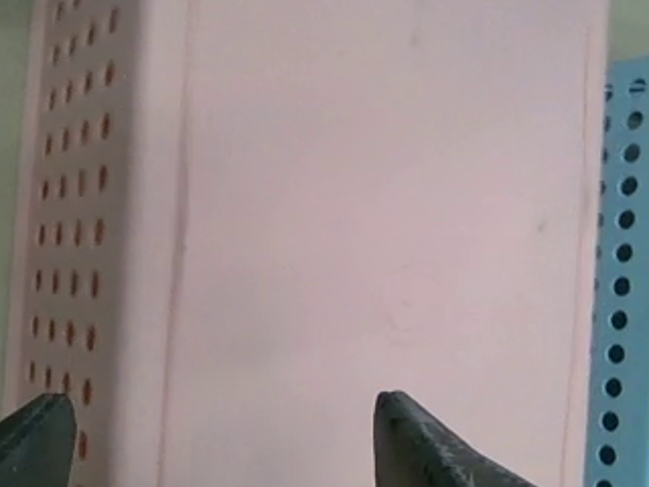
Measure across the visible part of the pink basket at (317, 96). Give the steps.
True size ≈ 20.9 cm
Opposite edges: (14, 268), (592, 299)
Size in the image = sqrt((592 - 14)^2 + (299 - 268)^2) = 579 px
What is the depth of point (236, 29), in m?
0.216
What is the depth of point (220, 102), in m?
0.214
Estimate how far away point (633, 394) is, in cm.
33.5
